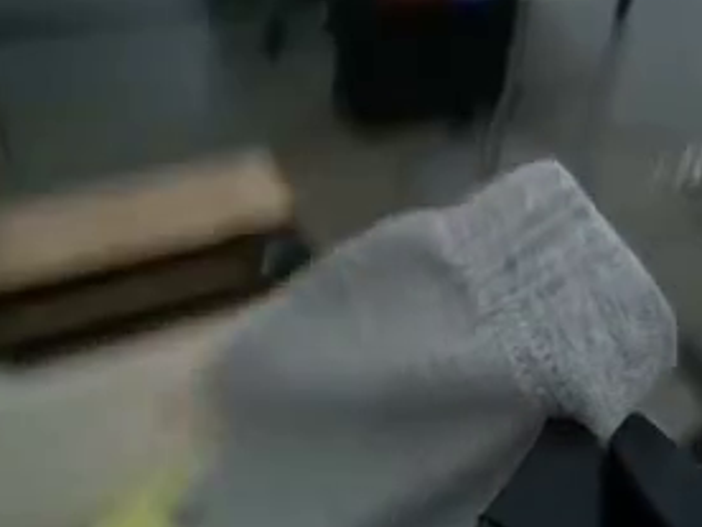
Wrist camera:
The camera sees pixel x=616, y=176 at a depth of 2139 millimetres.
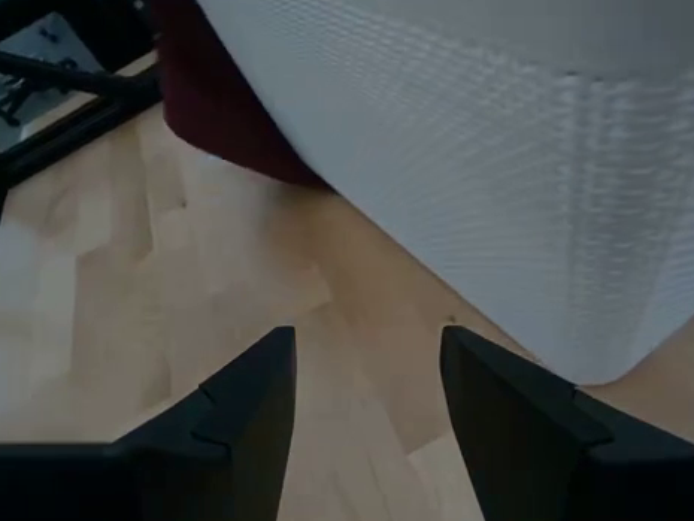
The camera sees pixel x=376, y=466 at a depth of 255 millimetres.
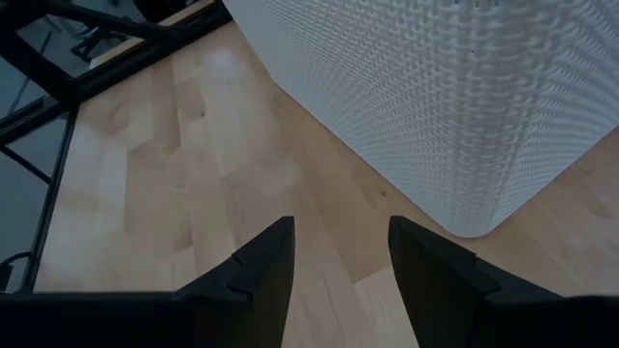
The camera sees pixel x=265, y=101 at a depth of 415 millimetres.
